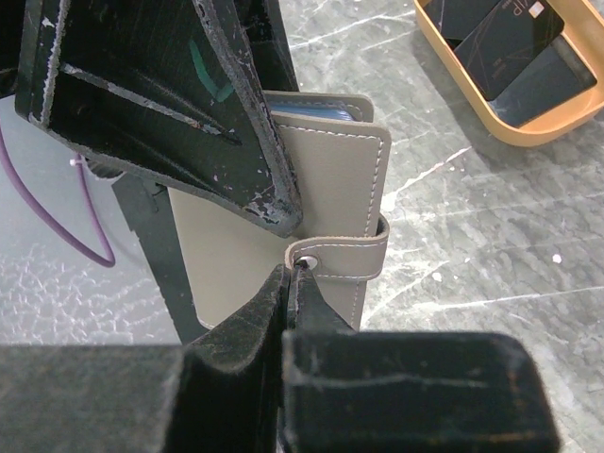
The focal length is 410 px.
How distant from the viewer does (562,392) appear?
0.313m

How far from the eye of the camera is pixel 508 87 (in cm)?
34.7

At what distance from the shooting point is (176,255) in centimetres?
44.0

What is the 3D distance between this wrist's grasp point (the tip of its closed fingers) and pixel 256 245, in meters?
0.024

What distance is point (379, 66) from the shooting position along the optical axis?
39.6 cm

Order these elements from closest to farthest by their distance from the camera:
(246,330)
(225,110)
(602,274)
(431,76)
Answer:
(246,330) < (225,110) < (602,274) < (431,76)

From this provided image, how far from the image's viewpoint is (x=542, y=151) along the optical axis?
33.9 centimetres

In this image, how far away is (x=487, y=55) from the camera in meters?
0.340

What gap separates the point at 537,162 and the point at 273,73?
294mm

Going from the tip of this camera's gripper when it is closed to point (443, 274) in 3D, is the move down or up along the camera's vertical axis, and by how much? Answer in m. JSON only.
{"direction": "down", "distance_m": 0.023}

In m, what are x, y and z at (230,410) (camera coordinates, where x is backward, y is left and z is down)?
(-0.051, 0.009, 0.023)

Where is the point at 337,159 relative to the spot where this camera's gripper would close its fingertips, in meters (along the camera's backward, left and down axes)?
(0.022, -0.014, -0.039)

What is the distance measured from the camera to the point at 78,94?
11.6 centimetres

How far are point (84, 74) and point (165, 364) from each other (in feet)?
0.328

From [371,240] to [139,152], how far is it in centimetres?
8.1

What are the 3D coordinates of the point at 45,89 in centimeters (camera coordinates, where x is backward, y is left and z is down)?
(-10.7, 6.7, -3.6)

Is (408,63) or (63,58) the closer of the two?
(63,58)

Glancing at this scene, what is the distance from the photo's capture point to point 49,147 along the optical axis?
0.526 meters

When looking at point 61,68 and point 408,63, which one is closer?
point 61,68

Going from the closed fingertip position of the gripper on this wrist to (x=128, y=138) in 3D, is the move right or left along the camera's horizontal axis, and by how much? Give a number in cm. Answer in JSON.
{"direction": "left", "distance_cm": 5.1}

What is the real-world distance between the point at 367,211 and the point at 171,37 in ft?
0.255

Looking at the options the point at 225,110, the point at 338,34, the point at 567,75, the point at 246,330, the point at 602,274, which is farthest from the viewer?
the point at 338,34

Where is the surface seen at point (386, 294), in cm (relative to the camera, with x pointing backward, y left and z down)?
(-36.8, -7.6, 6.2)

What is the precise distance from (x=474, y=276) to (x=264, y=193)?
0.271 metres

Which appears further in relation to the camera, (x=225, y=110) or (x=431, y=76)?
(x=431, y=76)

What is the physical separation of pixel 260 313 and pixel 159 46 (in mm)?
76

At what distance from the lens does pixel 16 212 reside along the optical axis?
536 millimetres
